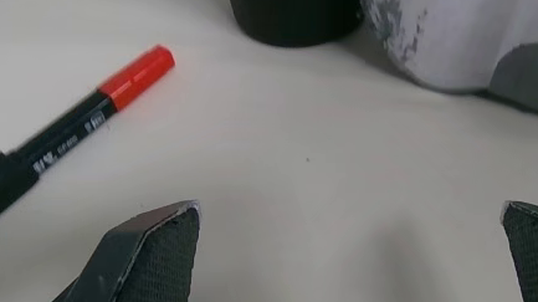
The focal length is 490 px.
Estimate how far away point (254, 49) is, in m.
0.204
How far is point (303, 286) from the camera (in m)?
0.133
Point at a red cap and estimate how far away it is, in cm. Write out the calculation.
Location: (136, 78)
Opposite edges: (110, 97), (169, 51)
Apparent size = √((169 - 110)² + (97 - 51)²) = 75 px
True size ≈ 3.0 cm
Distance from the camera = focal length · true size / apparent size = 490 · 3.0 / 75 = 19.6 cm
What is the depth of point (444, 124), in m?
0.172
